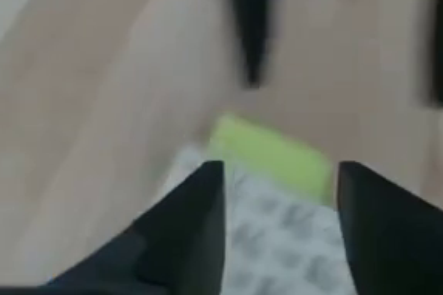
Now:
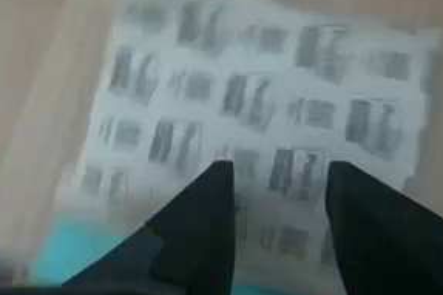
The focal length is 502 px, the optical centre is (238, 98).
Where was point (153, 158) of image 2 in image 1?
hidden
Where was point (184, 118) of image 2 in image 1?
hidden
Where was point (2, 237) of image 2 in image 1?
out of view
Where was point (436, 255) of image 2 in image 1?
on the gripper
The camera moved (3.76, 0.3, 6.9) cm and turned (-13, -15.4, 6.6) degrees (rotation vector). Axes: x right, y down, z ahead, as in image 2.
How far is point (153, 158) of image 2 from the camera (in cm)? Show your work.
In image 1: hidden, so can't triangulate
Depth by eye ~ 12.0 cm
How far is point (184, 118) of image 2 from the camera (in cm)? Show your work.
In image 1: hidden, so can't triangulate
Depth by eye ~ 12.2 cm
